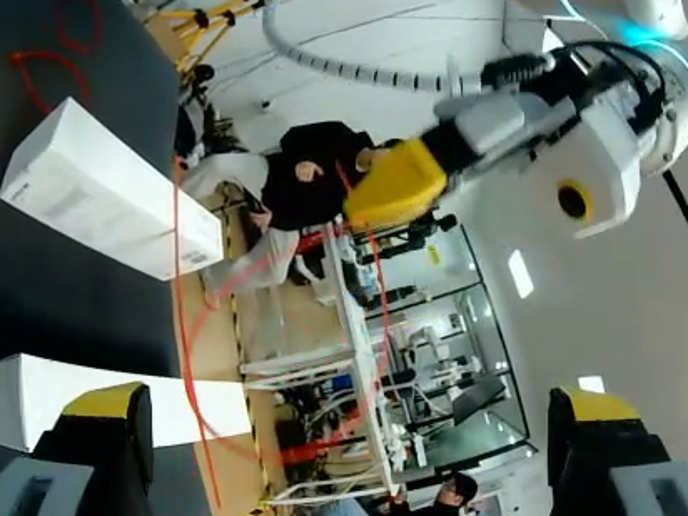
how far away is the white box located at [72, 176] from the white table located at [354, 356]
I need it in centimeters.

About 164.0 centimeters.

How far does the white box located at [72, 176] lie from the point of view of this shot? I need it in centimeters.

About 23.0 centimeters.

